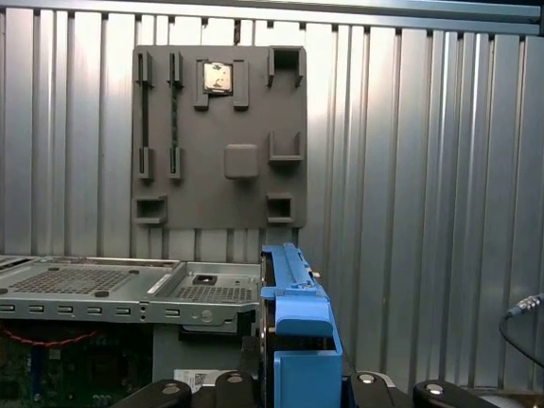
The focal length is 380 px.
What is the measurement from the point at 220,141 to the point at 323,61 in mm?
160

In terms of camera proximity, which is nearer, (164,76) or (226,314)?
(226,314)

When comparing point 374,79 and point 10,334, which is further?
point 374,79

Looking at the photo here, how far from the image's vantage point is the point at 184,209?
1.473 ft

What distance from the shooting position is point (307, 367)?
111 mm

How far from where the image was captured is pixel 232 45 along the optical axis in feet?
1.462

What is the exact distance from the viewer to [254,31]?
0.457 meters

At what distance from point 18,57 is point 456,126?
541mm

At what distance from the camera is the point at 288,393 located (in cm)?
11.0

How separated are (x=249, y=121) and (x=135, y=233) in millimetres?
194

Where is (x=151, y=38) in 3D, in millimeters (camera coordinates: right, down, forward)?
(-145, -199, 448)

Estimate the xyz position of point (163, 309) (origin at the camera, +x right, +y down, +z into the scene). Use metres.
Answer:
(-0.084, 0.081, 0.288)

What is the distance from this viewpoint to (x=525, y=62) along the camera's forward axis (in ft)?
1.535

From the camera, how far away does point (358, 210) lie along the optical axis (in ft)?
1.534

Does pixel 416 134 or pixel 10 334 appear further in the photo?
pixel 416 134

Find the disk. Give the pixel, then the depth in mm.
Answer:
[294, 297], 124 mm

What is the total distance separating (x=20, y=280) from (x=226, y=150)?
0.723 feet

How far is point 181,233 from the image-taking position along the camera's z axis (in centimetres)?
45.7
